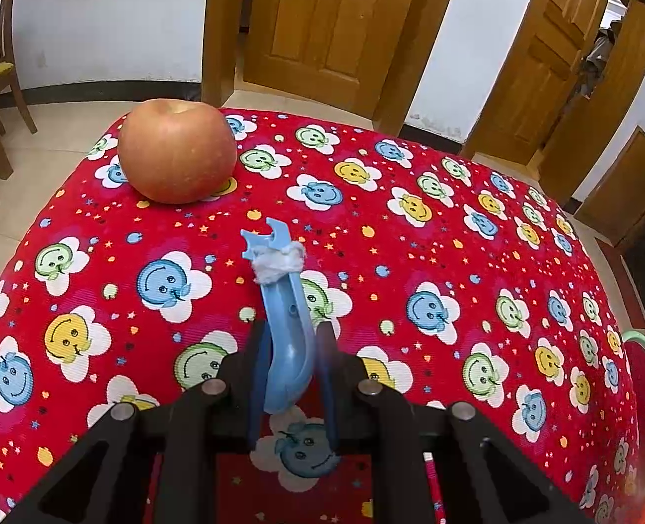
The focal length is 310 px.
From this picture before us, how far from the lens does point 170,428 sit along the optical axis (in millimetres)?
57

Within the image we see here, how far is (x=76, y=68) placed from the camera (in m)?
0.974

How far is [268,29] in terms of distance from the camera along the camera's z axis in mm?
1242

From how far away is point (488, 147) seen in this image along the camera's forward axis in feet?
5.449

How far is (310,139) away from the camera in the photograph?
0.820ft

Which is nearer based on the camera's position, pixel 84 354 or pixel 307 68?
pixel 84 354

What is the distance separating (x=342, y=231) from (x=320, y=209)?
0.021 metres

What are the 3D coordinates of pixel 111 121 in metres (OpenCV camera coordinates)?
(-0.996, -0.674, 1.091)

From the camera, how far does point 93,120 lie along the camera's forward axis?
107.6 cm

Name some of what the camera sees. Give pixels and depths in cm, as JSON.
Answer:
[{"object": "blue plastic scrap", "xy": [288, 315], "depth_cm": 12.1}]

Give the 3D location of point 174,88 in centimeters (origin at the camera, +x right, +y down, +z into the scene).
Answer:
(-70.9, -85.3, 118.9)

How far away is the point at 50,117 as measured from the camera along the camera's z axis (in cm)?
103.2

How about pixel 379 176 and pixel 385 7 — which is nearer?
pixel 379 176

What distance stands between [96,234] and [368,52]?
5.023 feet

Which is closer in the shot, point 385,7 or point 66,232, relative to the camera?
point 66,232

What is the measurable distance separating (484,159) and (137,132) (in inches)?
77.55

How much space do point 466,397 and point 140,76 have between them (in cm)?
169.0

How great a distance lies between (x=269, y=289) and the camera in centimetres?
12.4
